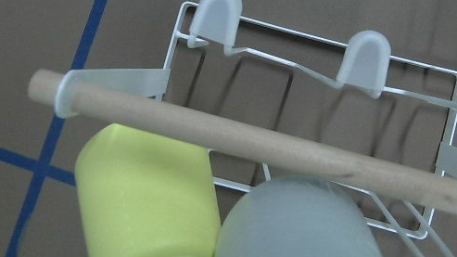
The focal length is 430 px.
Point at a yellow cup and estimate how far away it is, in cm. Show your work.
Location: (148, 202)
Opposite edges: (81, 207), (217, 207)
Apparent size = 217 - 81 = 136 px
True size: about 6.3 cm
Distance from the camera = focal length * true size / apparent size = 430 * 6.3 / 136 = 19.9 cm
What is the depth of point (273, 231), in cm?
14.6
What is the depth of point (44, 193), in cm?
34.3
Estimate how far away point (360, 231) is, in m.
0.154
